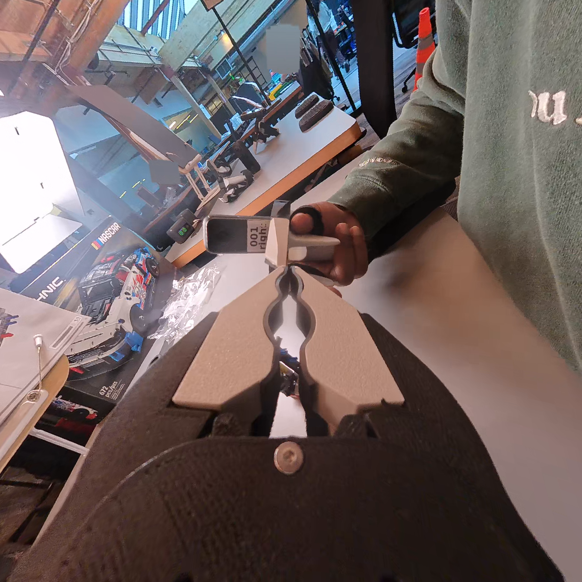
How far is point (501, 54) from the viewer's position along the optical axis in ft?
0.509

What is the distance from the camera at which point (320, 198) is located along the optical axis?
56.8 cm

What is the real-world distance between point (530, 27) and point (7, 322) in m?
0.593

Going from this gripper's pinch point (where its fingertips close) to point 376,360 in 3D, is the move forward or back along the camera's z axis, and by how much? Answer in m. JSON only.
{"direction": "back", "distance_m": 0.076}

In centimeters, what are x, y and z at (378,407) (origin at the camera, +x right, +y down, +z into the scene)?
(2.3, 3.0, 6.4)

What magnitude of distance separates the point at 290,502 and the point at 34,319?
0.494 m

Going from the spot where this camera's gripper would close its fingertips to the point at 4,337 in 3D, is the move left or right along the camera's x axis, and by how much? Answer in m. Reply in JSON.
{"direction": "left", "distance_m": 0.385}

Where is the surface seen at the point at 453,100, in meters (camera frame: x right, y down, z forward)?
(0.176, -0.206, 0.264)

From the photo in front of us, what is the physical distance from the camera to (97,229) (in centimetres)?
59.0

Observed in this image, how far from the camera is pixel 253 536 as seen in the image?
41 millimetres

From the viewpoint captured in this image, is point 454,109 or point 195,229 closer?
point 454,109

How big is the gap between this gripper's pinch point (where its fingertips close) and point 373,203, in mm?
191

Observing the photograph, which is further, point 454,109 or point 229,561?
point 454,109

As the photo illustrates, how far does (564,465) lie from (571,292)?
9.8 cm

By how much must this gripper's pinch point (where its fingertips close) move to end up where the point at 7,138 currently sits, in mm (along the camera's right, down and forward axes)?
(-513, -261, 288)

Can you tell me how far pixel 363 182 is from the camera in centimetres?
29.9

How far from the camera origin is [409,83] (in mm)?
2867

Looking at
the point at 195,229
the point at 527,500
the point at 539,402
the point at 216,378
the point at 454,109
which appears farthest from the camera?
the point at 195,229

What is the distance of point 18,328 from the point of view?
1.125ft

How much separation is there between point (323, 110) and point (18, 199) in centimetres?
83.9

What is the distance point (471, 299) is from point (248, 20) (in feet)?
20.858

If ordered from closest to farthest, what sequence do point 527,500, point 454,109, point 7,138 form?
point 527,500 → point 454,109 → point 7,138

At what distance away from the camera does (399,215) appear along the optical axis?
0.333 meters

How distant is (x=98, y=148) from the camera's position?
14.982 feet

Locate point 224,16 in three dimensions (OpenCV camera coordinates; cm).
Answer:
(-121.1, -501.2, 446.4)

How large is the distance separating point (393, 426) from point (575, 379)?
185 mm

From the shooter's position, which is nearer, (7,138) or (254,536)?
(254,536)
